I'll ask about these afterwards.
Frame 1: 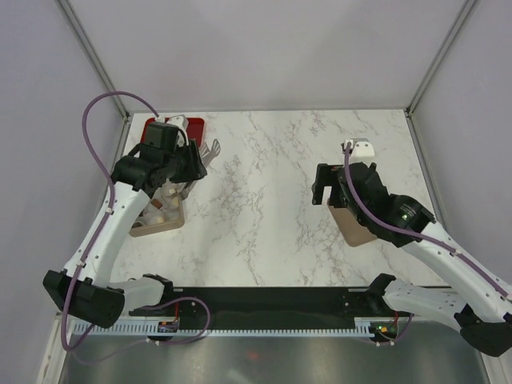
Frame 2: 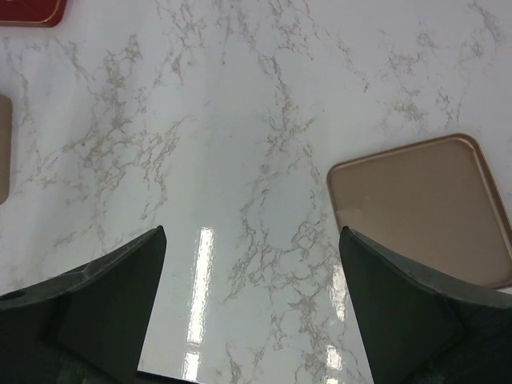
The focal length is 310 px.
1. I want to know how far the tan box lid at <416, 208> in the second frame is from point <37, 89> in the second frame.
The tan box lid at <416, 208> in the second frame and point <37, 89> in the second frame sit about 59.3 cm from each other.
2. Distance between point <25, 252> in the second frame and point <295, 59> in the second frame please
The distance from point <25, 252> in the second frame to point <295, 59> in the second frame is 48.3 cm.
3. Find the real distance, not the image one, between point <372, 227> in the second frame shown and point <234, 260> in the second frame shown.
The real-world distance between point <372, 227> in the second frame shown and point <234, 260> in the second frame shown is approximately 17.9 cm.
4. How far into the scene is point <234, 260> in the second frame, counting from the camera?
Point <234, 260> in the second frame appears at a camera distance of 40.7 cm.
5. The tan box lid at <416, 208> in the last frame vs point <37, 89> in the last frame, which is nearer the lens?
Looking at the tan box lid at <416, 208> in the last frame and point <37, 89> in the last frame, the camera sits closer to the tan box lid at <416, 208> in the last frame.
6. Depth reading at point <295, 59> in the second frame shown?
From the lens, point <295, 59> in the second frame shown is about 43.9 cm away.
